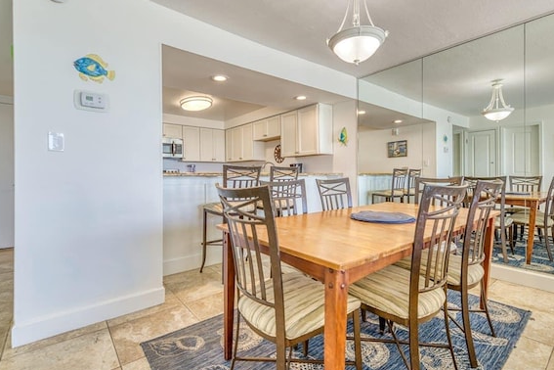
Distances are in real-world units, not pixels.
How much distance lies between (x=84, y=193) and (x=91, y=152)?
0.28 m

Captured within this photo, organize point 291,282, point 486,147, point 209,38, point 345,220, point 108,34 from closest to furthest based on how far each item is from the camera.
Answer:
point 291,282 → point 345,220 → point 108,34 → point 209,38 → point 486,147

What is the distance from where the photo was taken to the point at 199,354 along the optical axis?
1.57 meters

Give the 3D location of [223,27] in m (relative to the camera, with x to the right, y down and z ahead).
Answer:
(-0.48, -1.40, 2.54)

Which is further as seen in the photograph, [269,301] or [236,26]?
[236,26]

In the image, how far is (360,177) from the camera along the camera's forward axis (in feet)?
13.3

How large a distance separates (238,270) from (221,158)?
556cm

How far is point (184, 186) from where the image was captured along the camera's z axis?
114 inches

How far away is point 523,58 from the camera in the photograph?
261 cm

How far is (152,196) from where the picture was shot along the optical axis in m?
2.18

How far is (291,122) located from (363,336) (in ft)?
11.4

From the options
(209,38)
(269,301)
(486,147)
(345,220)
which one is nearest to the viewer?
(269,301)

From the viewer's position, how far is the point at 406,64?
338cm

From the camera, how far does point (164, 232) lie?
9.18ft

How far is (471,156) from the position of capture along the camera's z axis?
323 cm

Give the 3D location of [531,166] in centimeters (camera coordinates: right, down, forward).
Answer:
(266, -19, 280)

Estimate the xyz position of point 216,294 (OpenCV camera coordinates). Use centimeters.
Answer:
(-50, 90, 235)

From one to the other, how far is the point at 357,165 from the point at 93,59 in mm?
3167

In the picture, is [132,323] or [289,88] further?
[289,88]

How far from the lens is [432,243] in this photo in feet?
3.84

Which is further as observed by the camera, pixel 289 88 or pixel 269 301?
pixel 289 88

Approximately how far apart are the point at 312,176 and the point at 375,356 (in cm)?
253

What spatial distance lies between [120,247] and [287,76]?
7.48ft
